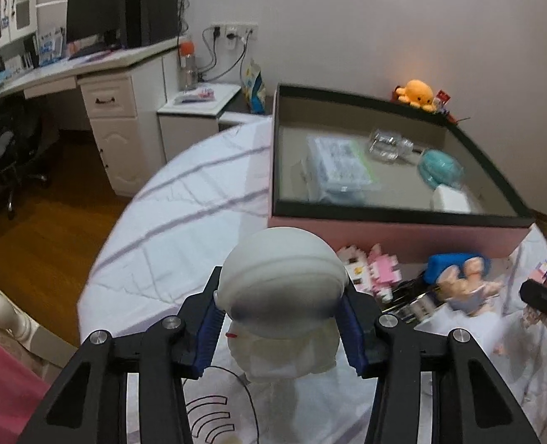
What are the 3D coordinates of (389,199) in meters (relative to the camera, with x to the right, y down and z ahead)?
(0.118, -0.022, 0.244)

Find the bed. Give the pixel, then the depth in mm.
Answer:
(183, 216), 208 mm

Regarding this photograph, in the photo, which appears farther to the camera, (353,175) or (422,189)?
(422,189)

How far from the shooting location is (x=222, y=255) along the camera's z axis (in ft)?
0.61

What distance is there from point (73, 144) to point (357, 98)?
2.19 m

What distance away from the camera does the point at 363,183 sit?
206 mm

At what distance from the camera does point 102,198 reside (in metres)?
1.19

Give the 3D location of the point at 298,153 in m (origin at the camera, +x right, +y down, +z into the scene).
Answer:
(0.029, -0.078, 0.286)

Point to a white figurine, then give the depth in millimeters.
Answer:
[281, 299], 83 millimeters

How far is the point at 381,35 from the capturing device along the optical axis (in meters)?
0.91

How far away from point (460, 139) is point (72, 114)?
237.9cm

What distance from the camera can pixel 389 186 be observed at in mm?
259

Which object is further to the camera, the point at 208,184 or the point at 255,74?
the point at 255,74

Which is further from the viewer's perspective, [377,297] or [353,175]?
[353,175]

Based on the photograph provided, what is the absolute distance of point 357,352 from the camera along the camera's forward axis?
0.07 metres

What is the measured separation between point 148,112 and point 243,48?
57.0cm

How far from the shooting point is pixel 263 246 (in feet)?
0.29

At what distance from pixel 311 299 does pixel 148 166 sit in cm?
116.1

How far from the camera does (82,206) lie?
3.716 feet
